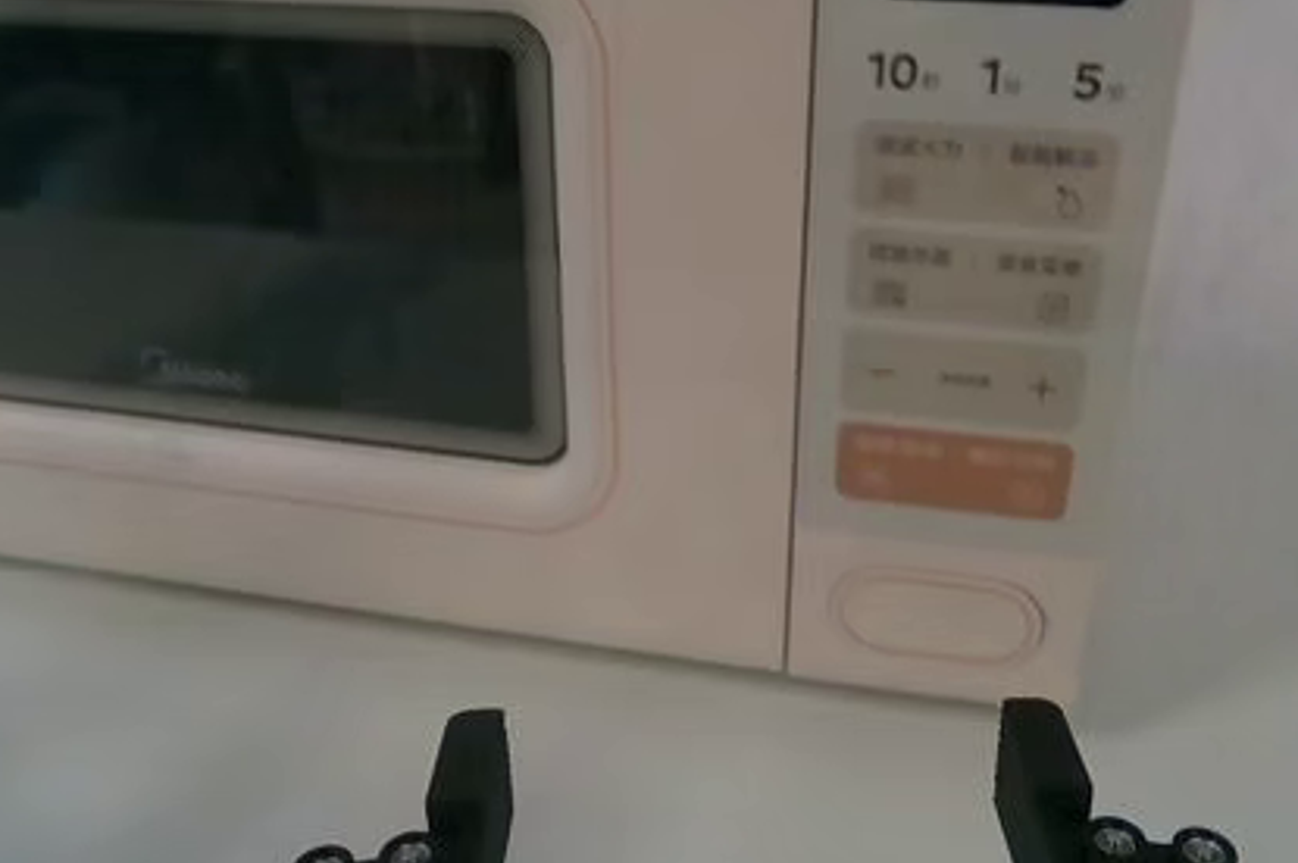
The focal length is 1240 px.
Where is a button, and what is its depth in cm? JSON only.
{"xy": [908, 614], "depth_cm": 33.5}
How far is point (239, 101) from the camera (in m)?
0.317
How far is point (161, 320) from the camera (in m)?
0.355
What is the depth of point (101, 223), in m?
0.344
